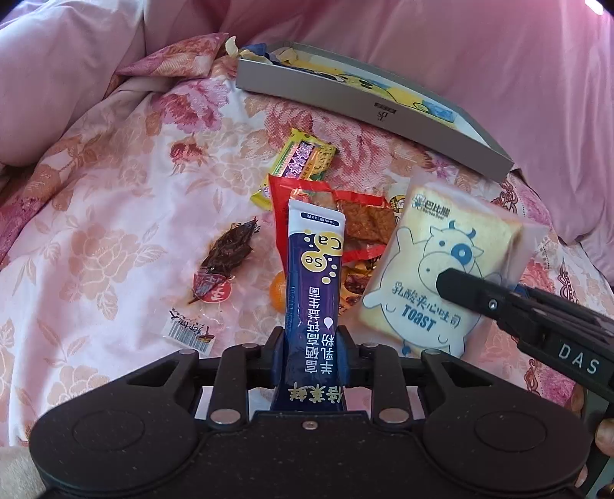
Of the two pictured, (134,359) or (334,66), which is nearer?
(134,359)

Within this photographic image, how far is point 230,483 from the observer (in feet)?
0.13

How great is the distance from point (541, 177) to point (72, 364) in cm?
78.5

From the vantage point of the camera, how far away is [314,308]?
0.12 metres

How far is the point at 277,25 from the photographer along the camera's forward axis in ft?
1.28

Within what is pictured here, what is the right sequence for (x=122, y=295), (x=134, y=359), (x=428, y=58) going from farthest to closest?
1. (x=428, y=58)
2. (x=122, y=295)
3. (x=134, y=359)

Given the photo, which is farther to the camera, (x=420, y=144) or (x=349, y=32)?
(x=349, y=32)

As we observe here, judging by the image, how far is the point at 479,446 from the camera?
0.146 ft

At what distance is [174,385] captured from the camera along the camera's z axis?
0.07m

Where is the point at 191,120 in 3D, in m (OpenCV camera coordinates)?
(-0.136, -0.164, 0.278)

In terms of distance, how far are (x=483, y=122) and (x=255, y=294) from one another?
0.57 metres

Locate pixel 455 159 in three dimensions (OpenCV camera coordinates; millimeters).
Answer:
(171, -123, 292)

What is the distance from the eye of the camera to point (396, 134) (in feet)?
0.96

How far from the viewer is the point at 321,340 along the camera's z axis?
0.12m

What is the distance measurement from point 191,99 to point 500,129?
583 mm

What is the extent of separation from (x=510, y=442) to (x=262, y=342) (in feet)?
0.53

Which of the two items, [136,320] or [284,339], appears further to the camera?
[136,320]

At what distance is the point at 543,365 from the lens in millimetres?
237

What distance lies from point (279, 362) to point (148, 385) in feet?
0.16

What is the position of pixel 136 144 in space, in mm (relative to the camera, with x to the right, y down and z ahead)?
(-193, -133, 254)

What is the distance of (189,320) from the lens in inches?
6.75

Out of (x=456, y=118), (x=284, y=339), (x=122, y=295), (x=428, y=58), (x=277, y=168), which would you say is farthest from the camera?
(x=456, y=118)

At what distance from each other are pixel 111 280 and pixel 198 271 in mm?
70
